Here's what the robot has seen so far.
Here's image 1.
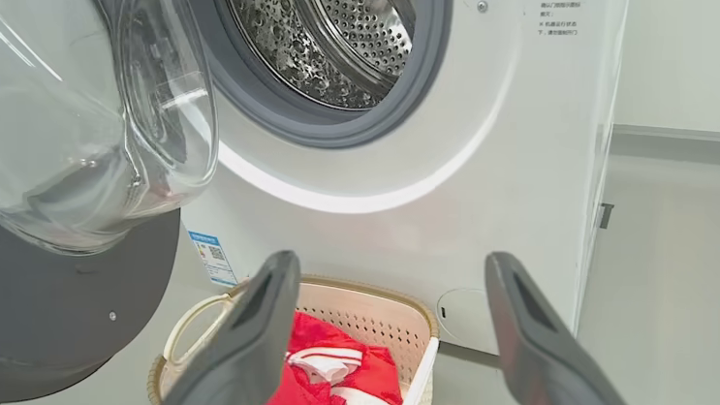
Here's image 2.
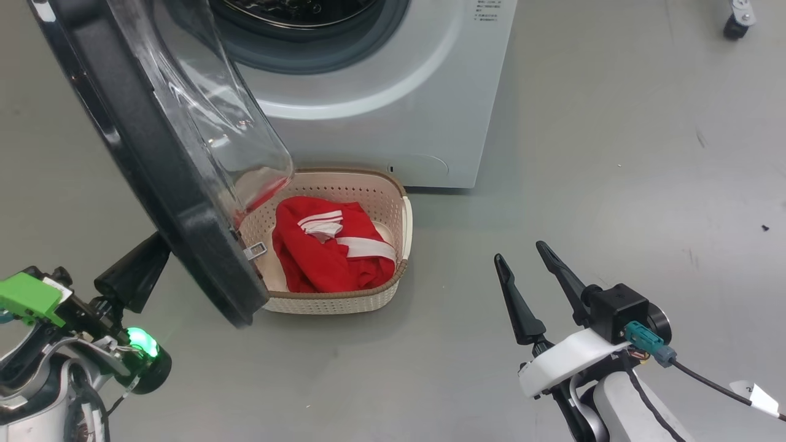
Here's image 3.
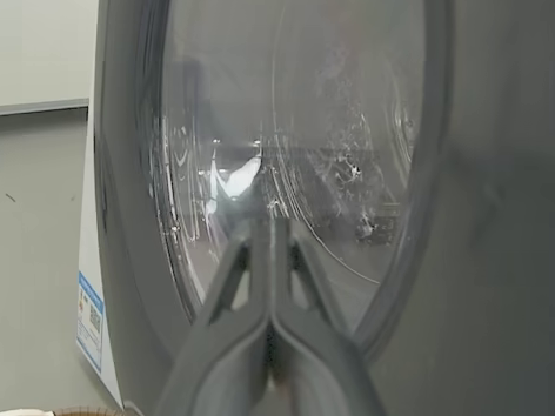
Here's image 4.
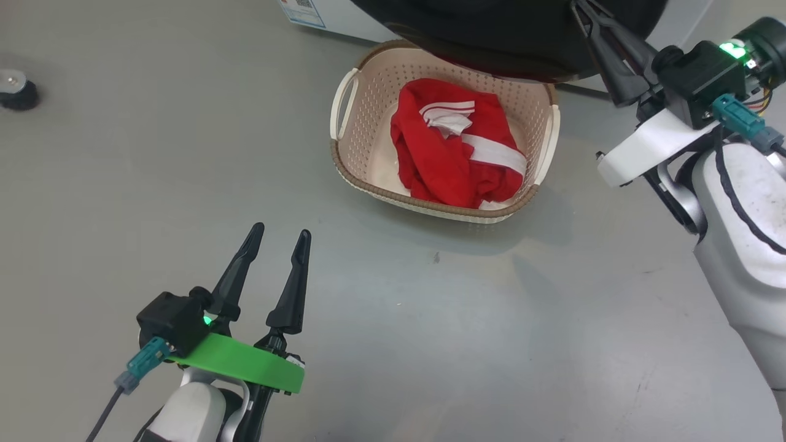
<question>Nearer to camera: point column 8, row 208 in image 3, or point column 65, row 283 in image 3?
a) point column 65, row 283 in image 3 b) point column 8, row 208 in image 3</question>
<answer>a</answer>
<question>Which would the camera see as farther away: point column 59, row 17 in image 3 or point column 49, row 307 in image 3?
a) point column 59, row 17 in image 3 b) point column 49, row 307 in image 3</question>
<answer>a</answer>
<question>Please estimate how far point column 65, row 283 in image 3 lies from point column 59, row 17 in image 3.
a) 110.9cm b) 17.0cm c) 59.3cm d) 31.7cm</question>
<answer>c</answer>
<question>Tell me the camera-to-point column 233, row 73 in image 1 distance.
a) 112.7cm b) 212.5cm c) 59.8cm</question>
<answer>c</answer>
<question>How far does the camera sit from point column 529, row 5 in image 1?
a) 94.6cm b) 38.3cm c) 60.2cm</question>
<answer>b</answer>
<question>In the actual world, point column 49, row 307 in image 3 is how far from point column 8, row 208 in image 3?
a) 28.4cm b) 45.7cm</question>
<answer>a</answer>
